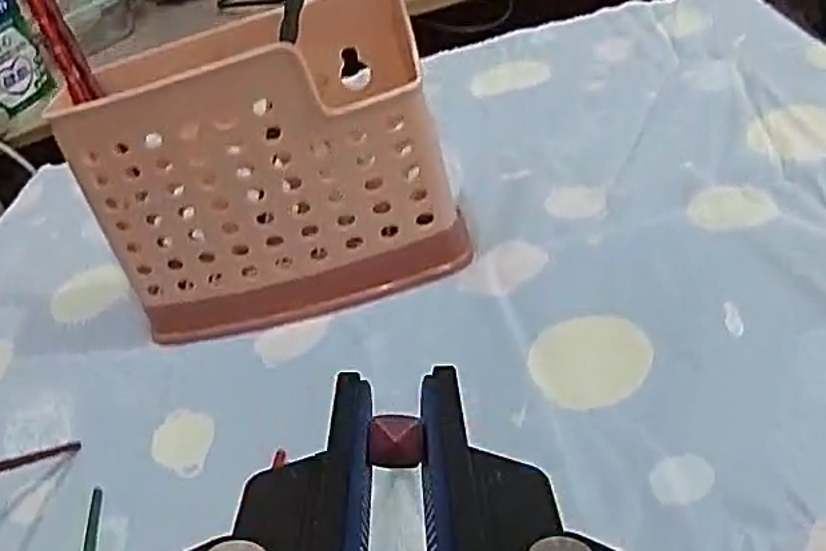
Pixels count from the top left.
Does the pink perforated holder at x=256, y=180 measure wider than 0.38 metres? True or false?

False.

With the wrist camera held in place, toward which side should the pink perforated holder at x=256, y=180 be moved to centre it horizontally in the image?

right

